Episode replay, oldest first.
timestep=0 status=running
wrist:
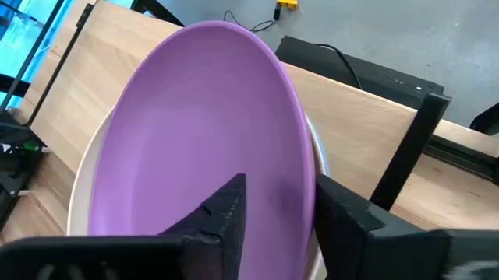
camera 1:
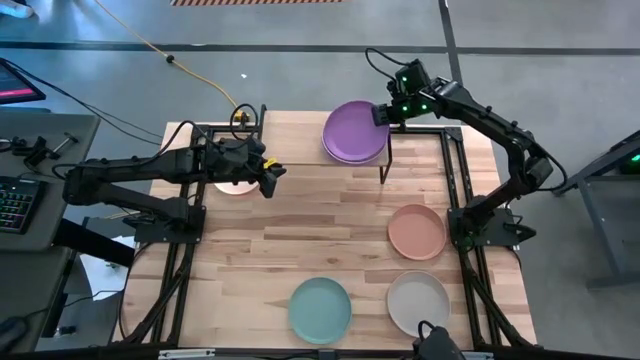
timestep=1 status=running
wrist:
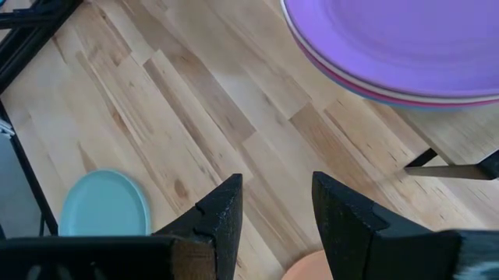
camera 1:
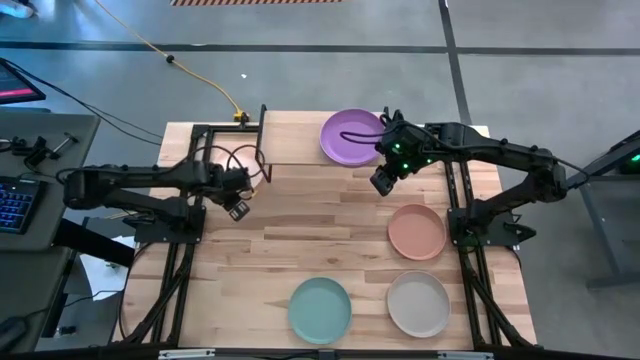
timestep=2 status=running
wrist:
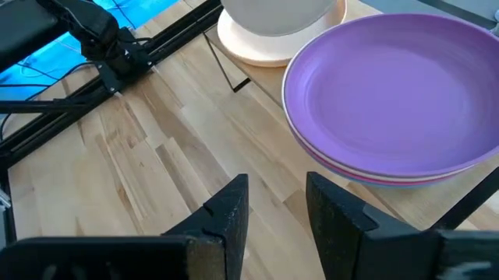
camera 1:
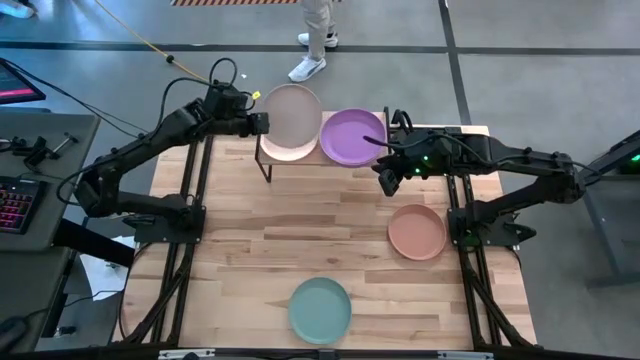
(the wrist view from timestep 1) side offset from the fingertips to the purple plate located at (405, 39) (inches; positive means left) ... -3.3
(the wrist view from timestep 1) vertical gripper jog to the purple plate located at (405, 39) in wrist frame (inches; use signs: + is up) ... +2.4
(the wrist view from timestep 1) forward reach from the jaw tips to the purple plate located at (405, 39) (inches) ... 2.9
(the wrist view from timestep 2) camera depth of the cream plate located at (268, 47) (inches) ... 14.5
